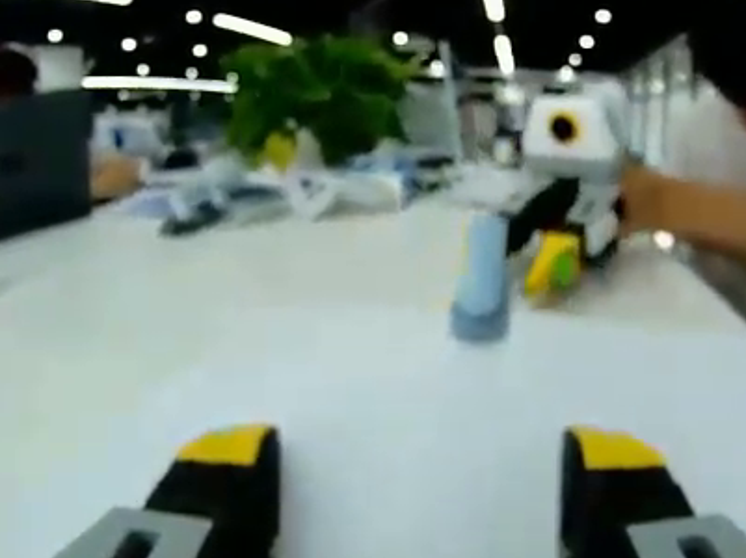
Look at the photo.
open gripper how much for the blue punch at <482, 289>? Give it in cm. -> Approx. 2.5 centimetres.
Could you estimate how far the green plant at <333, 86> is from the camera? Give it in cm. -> Approx. 47.6 centimetres.
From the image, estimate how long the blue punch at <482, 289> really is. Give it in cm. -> Approx. 6.5 centimetres.
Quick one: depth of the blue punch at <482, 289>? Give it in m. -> Approx. 0.193 metres.
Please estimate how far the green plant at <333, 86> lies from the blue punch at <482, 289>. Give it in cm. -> Approx. 39.6 centimetres.
